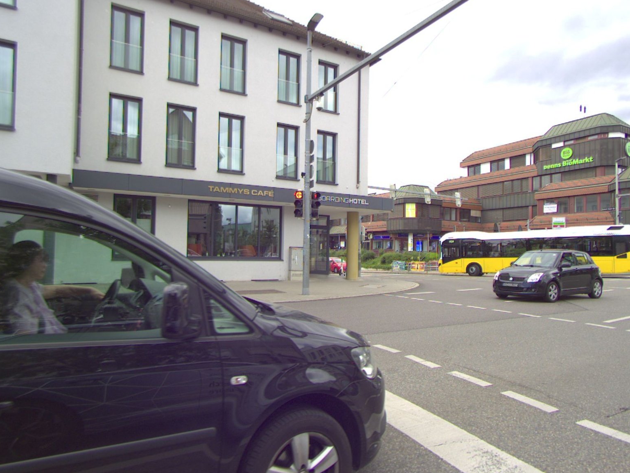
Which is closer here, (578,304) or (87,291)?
(87,291)

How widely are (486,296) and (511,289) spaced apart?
1.78m

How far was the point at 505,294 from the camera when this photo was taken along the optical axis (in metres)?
12.6

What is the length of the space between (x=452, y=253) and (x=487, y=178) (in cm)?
3039

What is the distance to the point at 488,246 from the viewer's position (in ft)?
107

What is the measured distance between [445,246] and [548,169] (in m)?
25.5

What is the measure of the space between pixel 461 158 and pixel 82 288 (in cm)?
6606

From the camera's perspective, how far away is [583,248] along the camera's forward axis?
2766 centimetres

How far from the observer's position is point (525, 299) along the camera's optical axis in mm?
11324

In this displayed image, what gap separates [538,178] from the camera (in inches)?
2021

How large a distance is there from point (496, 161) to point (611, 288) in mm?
50234

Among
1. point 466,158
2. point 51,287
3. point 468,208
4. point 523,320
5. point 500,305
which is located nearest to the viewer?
point 51,287

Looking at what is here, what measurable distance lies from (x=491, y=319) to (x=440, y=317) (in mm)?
950

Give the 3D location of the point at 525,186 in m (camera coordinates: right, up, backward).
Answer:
(27.33, 6.30, -54.02)

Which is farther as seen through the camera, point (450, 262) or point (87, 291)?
point (450, 262)

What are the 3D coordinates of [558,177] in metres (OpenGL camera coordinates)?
(28.74, 6.72, -49.07)

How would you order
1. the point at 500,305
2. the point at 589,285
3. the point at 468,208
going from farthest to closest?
the point at 468,208 → the point at 589,285 → the point at 500,305

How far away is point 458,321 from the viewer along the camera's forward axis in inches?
311

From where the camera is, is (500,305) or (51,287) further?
(500,305)

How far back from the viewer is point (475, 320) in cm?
798

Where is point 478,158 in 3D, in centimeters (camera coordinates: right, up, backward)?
(2399, 1107, -6055)

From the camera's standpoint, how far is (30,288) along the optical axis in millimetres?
2436

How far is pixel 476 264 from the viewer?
30.6m
